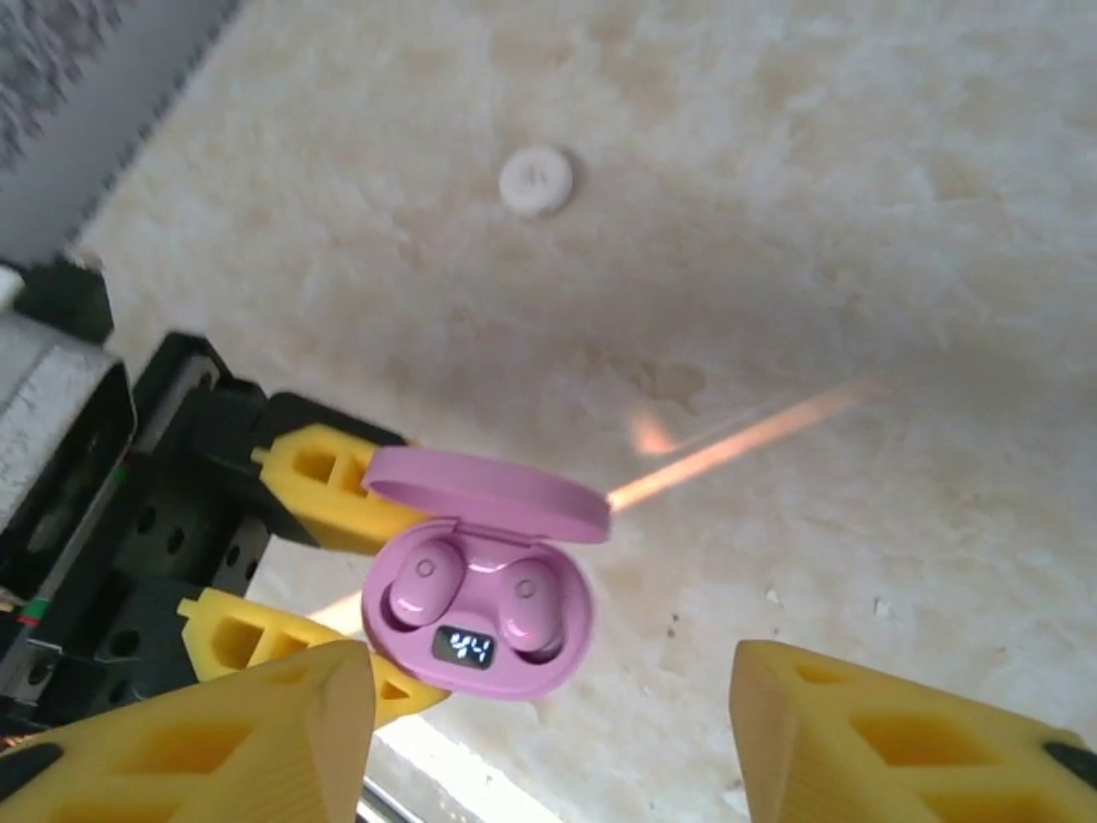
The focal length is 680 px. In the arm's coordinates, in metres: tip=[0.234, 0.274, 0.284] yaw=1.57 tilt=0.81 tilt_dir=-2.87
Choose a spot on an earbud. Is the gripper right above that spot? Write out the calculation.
Earbud: at (432, 573)
Spot straight below the gripper: (694, 649)
Offset right in the image ~ -0.045 m
Offset up in the image ~ 0.020 m
Image right, in the arm's axes = (cos(yaw), sin(yaw)) = (cos(1.57), sin(1.57)) = (0.001, 1.000)
Image up, in the arm's axes = (-sin(yaw), cos(yaw)) = (-1.000, 0.001)
Move = offset right * image right + offset up * image up = -0.045 * (0.001, 1.000) + 0.020 * (-1.000, 0.001) = (-0.020, -0.045) m
Goal = tip + move = (0.234, 0.274) + (-0.020, -0.045) = (0.214, 0.229) m
Distance to move = sqrt((-0.020)**2 + (-0.045)**2) = 0.049 m
Lined up (within 0.02 m)? 0.049 >= 0.02, so no
